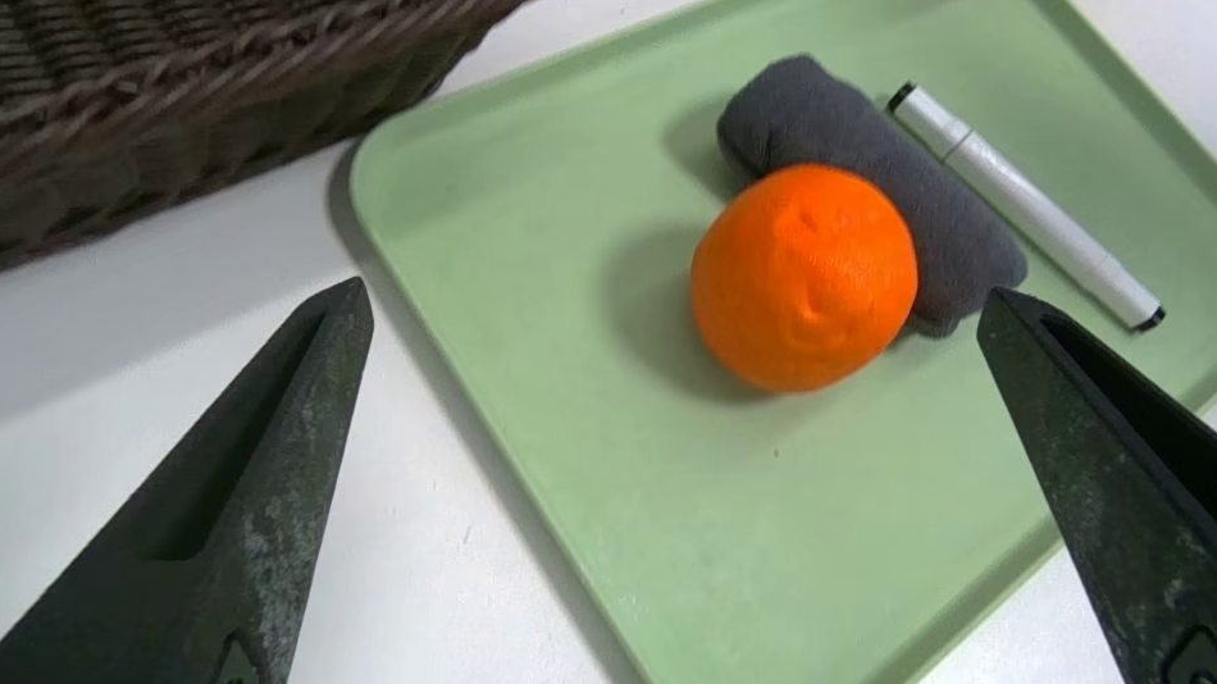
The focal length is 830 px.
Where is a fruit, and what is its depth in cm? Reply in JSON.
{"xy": [806, 259], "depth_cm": 25.4}
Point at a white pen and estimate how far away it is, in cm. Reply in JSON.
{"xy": [948, 137], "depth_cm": 36.8}
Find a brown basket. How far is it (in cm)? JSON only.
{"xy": [145, 24], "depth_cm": 30.4}
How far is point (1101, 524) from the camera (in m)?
0.093
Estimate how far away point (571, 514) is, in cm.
27.8
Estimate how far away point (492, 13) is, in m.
0.242
